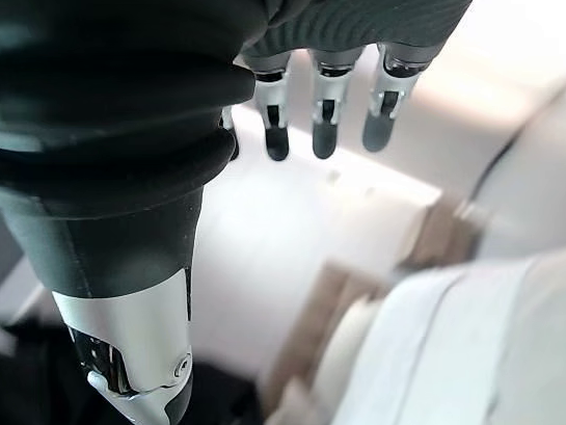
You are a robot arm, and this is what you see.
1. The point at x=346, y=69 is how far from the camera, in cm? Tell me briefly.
The depth of the point at x=346, y=69 is 15.4 centimetres.
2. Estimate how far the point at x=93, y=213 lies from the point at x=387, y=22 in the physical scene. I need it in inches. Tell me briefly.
From the point at x=387, y=22 to the point at x=93, y=213 it is 3.5 inches.
